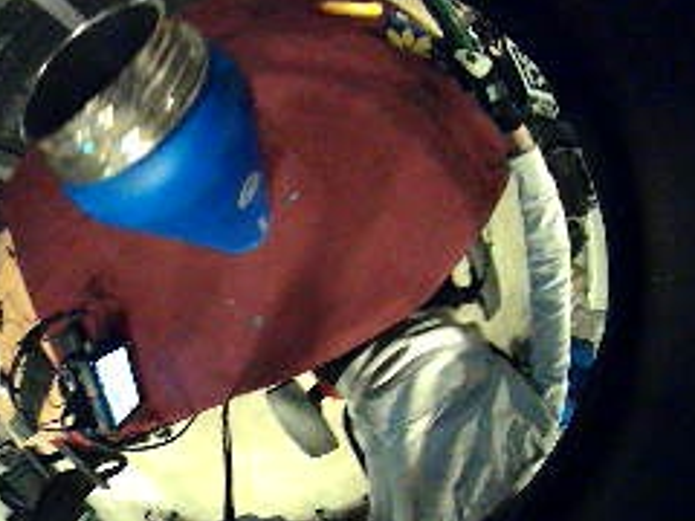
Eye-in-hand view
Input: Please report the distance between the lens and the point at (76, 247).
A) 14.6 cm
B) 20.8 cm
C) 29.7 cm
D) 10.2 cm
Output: B) 20.8 cm
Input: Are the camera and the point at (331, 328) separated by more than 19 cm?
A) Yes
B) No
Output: A) Yes
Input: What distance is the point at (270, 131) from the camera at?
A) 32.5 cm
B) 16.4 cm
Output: A) 32.5 cm
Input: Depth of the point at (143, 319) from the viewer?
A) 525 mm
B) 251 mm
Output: B) 251 mm
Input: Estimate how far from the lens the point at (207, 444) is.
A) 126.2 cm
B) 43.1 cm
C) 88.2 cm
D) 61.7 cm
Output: A) 126.2 cm
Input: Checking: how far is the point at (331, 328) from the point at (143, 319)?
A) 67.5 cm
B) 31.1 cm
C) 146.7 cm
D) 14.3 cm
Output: B) 31.1 cm
